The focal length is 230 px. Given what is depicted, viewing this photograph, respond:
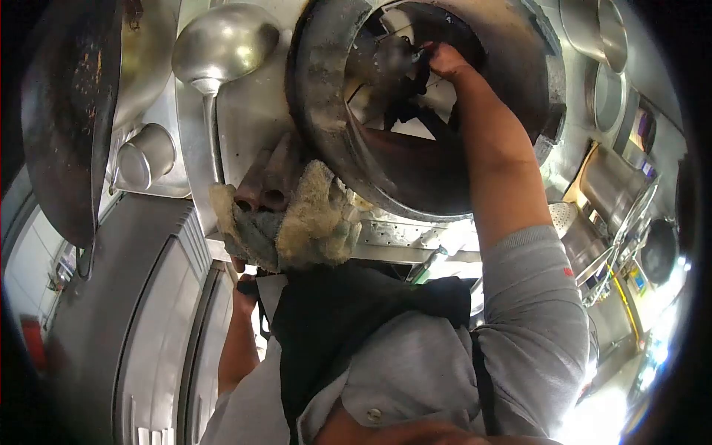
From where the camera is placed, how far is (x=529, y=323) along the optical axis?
118 millimetres

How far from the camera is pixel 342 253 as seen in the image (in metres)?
0.31

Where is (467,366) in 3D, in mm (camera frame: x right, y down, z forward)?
(97, 123, 131)

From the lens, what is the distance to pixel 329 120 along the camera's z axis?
235mm

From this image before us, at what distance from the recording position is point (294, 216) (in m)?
0.25

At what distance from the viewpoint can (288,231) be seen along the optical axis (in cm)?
25.6

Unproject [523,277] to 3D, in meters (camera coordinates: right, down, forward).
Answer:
(0.155, 0.058, 0.148)

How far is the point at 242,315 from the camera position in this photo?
0.46 metres

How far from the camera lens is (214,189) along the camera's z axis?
0.788 ft

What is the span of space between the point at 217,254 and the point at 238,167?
234 millimetres

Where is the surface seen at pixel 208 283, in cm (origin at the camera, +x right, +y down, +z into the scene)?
(-93.7, 48.7, 128.8)

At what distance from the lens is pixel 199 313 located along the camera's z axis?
1125mm

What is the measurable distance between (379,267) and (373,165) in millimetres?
286

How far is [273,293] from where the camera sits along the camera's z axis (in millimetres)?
481

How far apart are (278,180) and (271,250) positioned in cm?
8.3
